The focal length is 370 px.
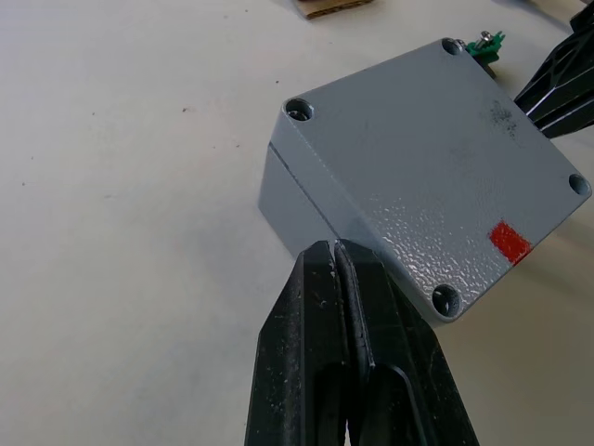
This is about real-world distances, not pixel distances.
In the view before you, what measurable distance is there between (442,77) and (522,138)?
3.2 centimetres

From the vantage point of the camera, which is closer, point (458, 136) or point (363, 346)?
point (363, 346)

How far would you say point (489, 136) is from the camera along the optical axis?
11.1 centimetres

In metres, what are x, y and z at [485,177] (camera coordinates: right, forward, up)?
(0.054, 0.104, 0.013)

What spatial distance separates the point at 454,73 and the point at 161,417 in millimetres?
141

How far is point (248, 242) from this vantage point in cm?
13.6

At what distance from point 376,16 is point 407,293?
187mm

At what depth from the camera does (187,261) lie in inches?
5.08

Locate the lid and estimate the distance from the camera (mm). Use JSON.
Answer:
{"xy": [432, 163], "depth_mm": 101}

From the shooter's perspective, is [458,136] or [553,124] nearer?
[458,136]

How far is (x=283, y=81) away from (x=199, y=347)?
0.413 feet

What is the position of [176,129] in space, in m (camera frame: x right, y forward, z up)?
(-0.050, 0.152, 0.039)

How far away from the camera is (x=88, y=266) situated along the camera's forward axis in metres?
0.122

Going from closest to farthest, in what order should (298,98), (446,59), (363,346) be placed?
(363,346) < (298,98) < (446,59)

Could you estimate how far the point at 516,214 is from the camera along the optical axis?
0.102m

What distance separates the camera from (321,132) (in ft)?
0.316

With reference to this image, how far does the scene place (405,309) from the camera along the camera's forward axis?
72mm

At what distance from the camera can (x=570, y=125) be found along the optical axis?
13.4cm
